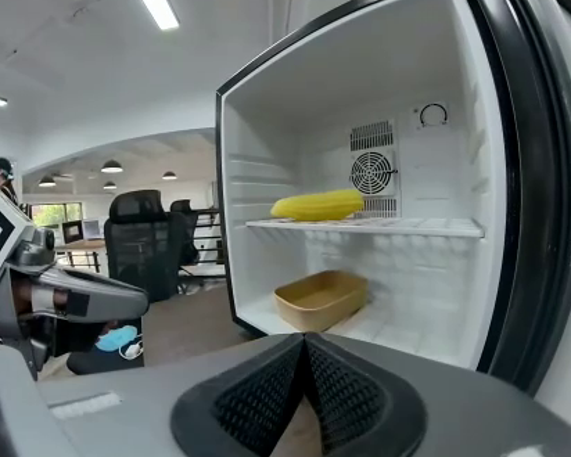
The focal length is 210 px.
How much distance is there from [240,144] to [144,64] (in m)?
3.28

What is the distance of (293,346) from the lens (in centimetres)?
9.7

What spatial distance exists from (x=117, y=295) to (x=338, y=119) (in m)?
0.47

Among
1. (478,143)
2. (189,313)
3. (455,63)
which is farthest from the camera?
(189,313)

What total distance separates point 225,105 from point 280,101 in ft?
0.34

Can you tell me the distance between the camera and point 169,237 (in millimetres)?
1046

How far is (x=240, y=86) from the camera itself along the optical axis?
1.009 ft

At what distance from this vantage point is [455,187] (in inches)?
10.86

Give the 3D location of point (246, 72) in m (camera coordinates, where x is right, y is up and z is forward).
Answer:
(-0.068, 0.250, 0.290)

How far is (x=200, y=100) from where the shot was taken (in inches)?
96.23

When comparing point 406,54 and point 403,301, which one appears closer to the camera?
point 406,54

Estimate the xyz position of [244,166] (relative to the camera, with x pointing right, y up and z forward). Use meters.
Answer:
(-0.079, 0.117, 0.388)

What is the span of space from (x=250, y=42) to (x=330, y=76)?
10.215ft

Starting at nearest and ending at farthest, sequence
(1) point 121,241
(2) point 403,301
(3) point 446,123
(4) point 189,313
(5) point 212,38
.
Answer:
(3) point 446,123 → (2) point 403,301 → (4) point 189,313 → (1) point 121,241 → (5) point 212,38

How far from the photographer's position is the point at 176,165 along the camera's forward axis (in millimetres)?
4125

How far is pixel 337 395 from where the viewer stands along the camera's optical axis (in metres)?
0.08

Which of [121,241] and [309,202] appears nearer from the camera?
[309,202]

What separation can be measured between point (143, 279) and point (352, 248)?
3.603ft

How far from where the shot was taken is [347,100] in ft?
1.13

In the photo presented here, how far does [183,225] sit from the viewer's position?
1060 millimetres

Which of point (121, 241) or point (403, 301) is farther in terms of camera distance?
point (121, 241)

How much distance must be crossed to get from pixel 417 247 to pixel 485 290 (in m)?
0.23

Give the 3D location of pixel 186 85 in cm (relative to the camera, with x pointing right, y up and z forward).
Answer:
(-135.1, 188.3, 235.0)
